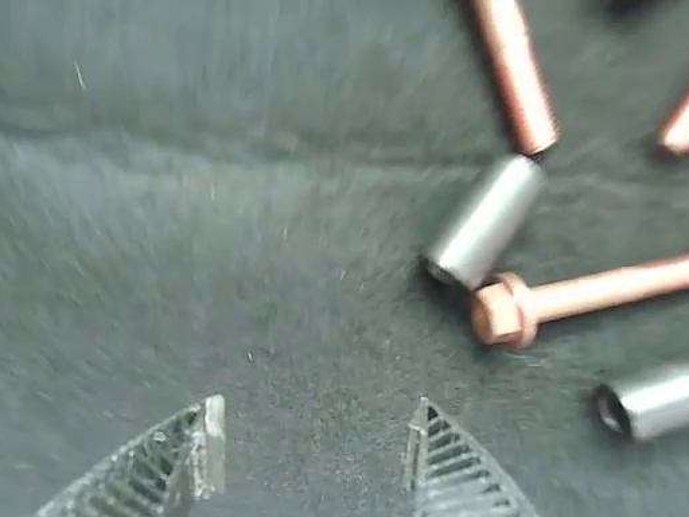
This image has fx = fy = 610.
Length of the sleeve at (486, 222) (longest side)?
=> 3.5 cm.
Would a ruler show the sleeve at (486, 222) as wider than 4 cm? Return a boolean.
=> False
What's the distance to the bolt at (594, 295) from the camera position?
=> The camera is 15.4 cm from the bolt at (594, 295).
